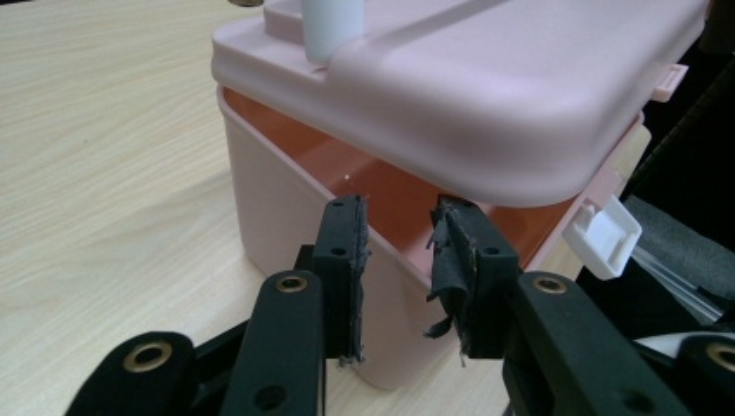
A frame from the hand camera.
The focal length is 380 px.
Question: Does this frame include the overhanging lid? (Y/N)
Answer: Y.

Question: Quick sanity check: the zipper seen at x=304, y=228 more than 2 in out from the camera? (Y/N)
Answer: No zipper in view, so I can't say.

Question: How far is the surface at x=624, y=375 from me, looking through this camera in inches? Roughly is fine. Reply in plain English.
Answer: That's 2 in.

